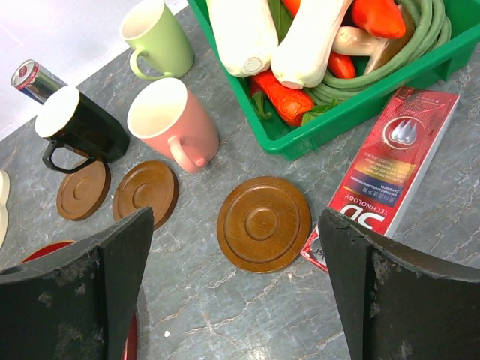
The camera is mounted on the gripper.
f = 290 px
Q: How far does the camera sit from the wooden coaster near (84, 189)?
1: 480 millimeters 2: 753 millimeters 3: 306 millimeters 4: 1182 millimeters
A: 1
Q: Check whether the width of the brown coaster near (264, 223) is under 300 millimeters.
1: No 2: Yes
A: 2
